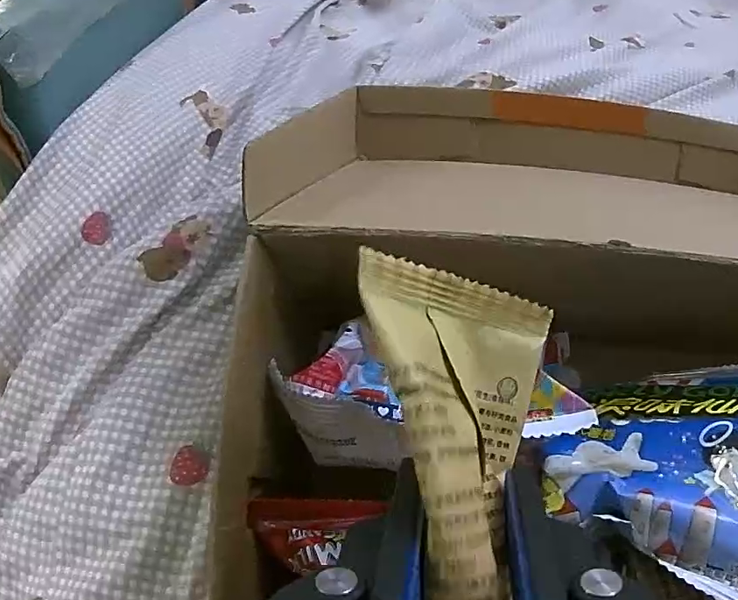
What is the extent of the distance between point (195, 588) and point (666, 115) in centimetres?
38.2

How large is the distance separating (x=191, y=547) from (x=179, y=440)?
0.194ft

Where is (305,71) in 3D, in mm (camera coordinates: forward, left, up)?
(537, 75, 242)

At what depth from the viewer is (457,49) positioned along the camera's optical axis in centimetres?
54.3

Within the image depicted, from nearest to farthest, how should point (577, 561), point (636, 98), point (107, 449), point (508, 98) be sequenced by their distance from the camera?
point (577, 561)
point (107, 449)
point (508, 98)
point (636, 98)

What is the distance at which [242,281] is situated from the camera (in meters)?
0.173

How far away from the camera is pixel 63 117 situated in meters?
0.370

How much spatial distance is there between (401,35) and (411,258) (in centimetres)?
45.0

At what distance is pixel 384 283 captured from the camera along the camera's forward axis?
118mm

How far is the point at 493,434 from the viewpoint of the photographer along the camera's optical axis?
108 mm

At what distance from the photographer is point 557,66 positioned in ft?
1.680

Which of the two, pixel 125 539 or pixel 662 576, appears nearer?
pixel 662 576

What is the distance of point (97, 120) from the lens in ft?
1.244

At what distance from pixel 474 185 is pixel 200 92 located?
30.6cm

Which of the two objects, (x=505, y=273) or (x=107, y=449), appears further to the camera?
(x=107, y=449)

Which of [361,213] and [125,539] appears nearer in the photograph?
[361,213]

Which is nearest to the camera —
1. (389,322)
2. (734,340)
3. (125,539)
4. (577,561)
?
(577,561)

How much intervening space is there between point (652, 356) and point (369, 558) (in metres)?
0.207

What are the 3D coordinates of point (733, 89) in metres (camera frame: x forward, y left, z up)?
(0.461, -0.385, 0.243)

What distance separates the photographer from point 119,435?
0.906 ft

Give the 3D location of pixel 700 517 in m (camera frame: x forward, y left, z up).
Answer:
(0.123, -0.093, -0.062)

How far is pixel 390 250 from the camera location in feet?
0.584

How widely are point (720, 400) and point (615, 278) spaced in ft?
0.188
